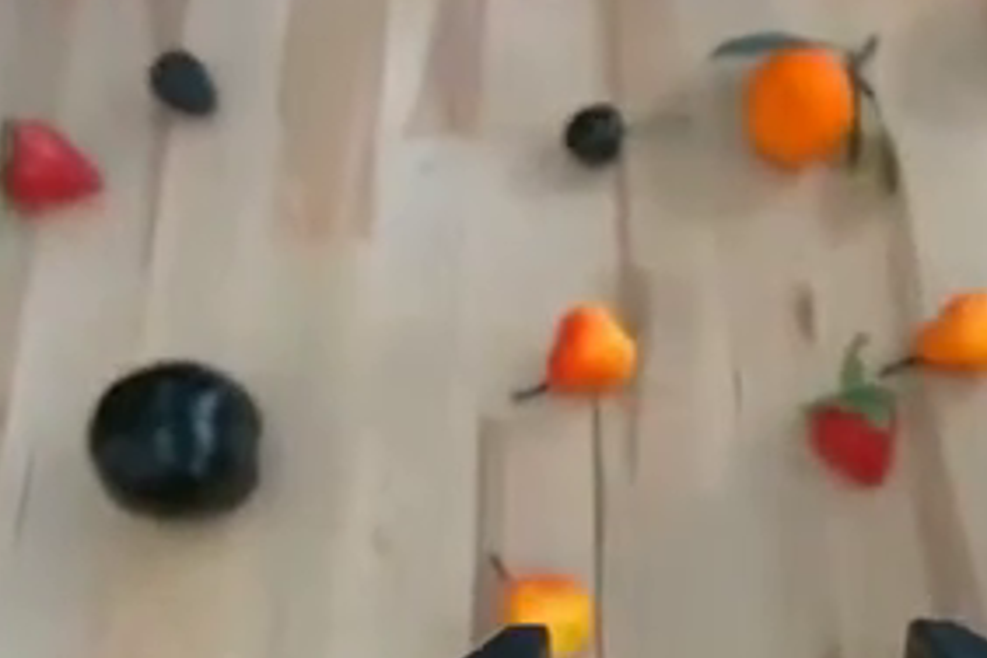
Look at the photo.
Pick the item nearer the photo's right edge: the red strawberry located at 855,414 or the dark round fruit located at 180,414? the red strawberry
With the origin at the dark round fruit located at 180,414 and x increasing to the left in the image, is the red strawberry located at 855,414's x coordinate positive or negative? negative
